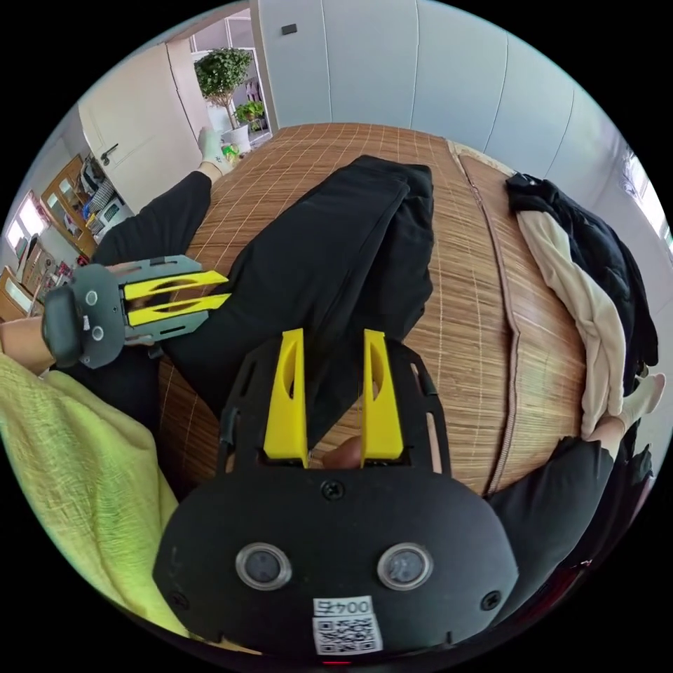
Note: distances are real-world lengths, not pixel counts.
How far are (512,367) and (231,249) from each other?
49.9cm

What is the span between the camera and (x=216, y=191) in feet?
1.320

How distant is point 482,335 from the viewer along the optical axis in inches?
9.24

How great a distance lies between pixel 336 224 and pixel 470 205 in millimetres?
374

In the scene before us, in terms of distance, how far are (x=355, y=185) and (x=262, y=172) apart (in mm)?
367

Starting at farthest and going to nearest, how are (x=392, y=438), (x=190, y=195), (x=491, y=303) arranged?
(x=190, y=195), (x=491, y=303), (x=392, y=438)

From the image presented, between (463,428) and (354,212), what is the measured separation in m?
0.321

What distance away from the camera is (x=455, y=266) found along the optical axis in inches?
10.82

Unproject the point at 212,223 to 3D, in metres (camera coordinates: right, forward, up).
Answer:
(-0.287, 0.345, 0.267)

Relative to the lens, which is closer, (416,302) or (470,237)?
(416,302)

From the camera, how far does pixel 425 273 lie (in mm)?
229

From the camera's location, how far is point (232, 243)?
31.4cm

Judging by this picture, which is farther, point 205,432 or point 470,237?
point 470,237

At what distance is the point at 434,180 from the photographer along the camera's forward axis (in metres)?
0.375

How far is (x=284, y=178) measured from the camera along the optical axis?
15.44 inches

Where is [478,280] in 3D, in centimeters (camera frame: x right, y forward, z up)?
(22.9, 26.5, 9.9)

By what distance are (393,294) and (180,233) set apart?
1.494ft

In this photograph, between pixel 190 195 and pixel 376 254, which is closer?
pixel 376 254

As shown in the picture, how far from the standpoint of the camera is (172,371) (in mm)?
246

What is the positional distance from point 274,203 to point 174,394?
413mm

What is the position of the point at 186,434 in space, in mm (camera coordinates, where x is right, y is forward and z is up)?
(-222, 214, -136)

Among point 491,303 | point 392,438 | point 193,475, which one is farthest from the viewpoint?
point 491,303

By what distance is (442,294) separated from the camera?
25.9 cm
